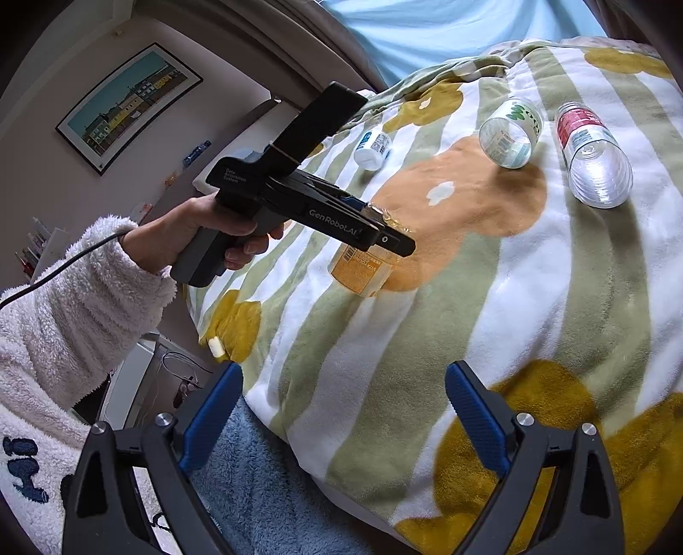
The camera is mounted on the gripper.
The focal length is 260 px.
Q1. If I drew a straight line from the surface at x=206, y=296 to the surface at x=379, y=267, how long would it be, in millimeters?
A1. ~583mm

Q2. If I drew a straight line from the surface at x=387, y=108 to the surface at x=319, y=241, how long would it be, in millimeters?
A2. ~554mm

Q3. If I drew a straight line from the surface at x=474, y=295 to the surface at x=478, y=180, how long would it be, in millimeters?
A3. ~157mm

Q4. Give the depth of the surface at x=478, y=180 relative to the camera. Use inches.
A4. ~10.0in

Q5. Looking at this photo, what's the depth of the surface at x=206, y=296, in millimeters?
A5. ~651mm

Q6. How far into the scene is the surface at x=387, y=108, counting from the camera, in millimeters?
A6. ~663mm

